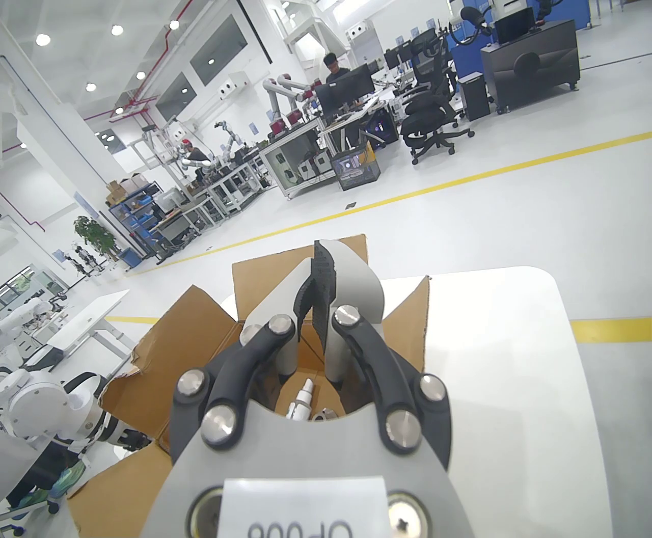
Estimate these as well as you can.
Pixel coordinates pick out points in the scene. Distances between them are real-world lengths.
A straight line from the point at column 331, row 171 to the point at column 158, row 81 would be 618.3 centimetres long.
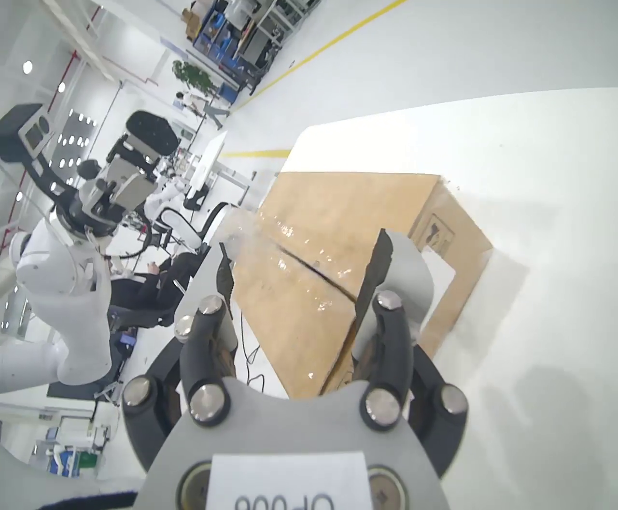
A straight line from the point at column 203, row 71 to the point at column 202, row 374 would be 708.5 centimetres long.
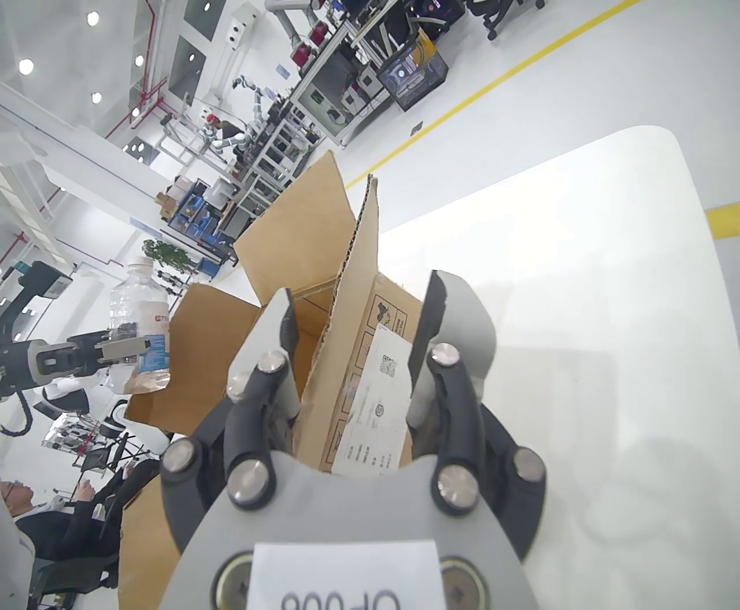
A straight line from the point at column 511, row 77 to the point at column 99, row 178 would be 641.0 centimetres long.
